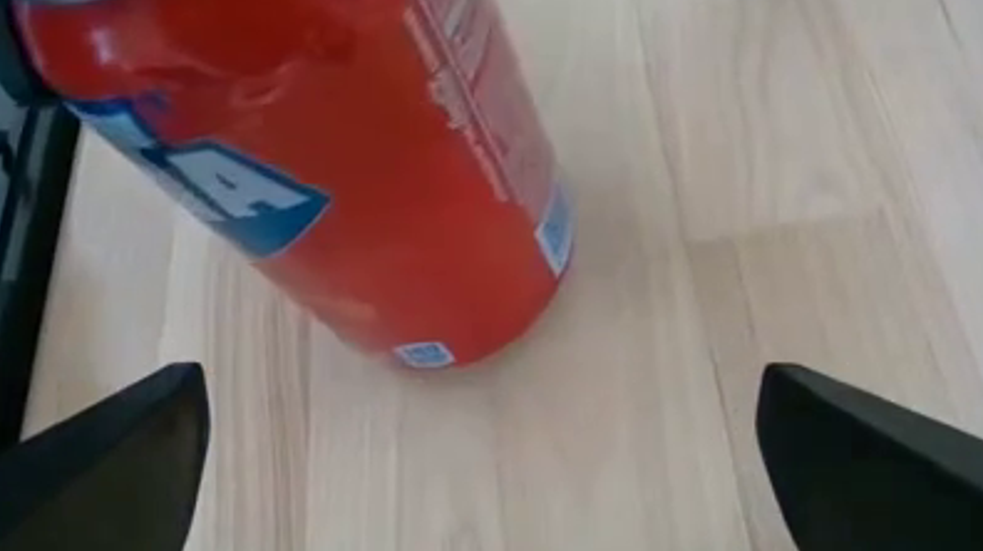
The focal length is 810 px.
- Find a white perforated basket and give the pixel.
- I don't see a white perforated basket.
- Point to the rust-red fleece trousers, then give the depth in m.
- I can't tell, because I don't see any rust-red fleece trousers.
